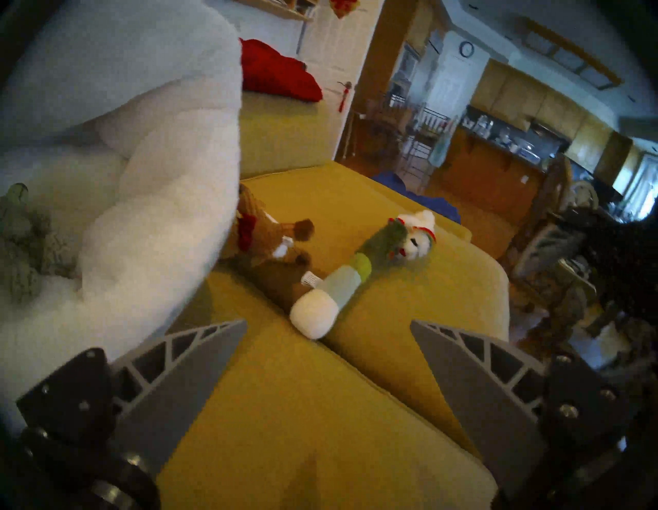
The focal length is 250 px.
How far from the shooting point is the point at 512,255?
1389 mm

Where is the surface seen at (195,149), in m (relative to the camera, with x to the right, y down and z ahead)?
(-0.133, -0.106, 0.233)

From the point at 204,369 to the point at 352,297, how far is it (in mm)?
310

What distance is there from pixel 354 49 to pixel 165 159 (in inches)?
102.85

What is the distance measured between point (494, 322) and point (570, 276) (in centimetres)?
111.1

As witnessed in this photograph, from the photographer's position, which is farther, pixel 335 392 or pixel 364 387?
pixel 364 387

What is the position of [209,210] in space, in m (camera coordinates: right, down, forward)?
(-0.106, -0.041, 0.216)

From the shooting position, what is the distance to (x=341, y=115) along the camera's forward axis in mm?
2413

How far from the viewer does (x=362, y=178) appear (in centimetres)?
91.6

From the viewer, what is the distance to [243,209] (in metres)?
0.361

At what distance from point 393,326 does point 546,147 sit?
555.6 cm

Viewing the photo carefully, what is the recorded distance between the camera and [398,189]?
2.857 meters

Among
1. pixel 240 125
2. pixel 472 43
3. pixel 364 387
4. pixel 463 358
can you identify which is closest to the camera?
pixel 463 358

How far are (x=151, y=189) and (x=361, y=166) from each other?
11.195ft

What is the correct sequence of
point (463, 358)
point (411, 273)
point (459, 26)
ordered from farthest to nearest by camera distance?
point (459, 26) → point (411, 273) → point (463, 358)

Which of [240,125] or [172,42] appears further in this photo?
[240,125]

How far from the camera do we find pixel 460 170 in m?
3.782

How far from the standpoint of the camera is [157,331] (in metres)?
0.169

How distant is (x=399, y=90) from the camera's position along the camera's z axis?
11.105 ft

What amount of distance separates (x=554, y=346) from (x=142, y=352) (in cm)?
209.8

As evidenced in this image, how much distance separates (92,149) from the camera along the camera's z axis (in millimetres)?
253

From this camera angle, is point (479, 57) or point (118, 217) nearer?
point (118, 217)

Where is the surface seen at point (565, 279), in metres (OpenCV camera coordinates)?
(1.226, 0.124, 1.105)
